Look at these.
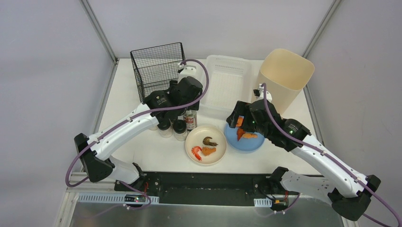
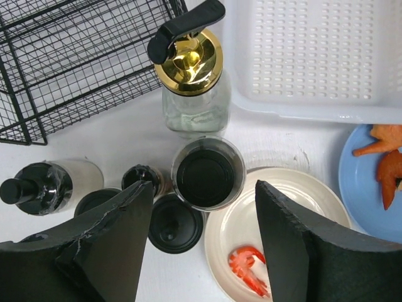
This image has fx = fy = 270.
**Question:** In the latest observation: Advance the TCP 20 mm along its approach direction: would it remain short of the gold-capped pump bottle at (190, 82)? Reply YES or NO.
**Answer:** YES

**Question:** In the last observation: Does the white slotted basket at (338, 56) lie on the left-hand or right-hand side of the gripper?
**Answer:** right

